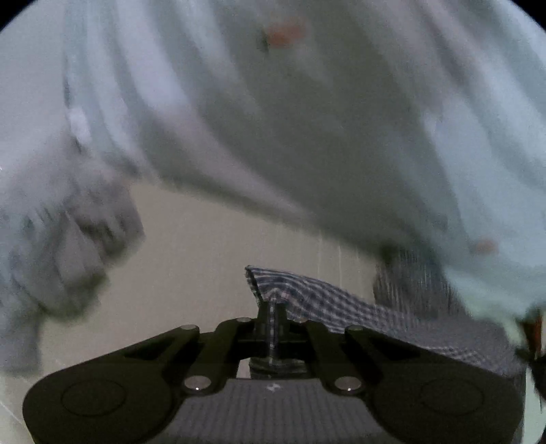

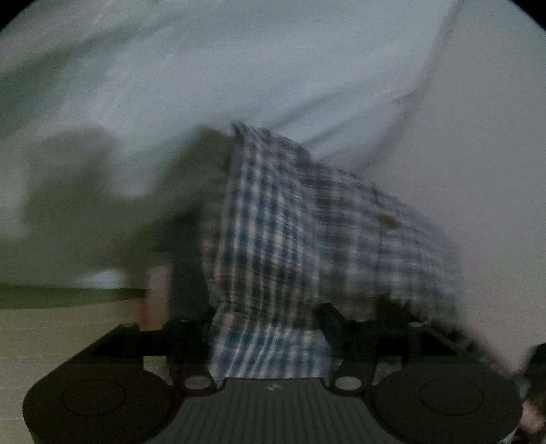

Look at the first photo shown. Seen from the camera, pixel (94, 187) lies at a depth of 0.341 meters.
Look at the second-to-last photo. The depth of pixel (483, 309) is 0.451 meters.
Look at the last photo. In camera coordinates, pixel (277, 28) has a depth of 0.160 meters.
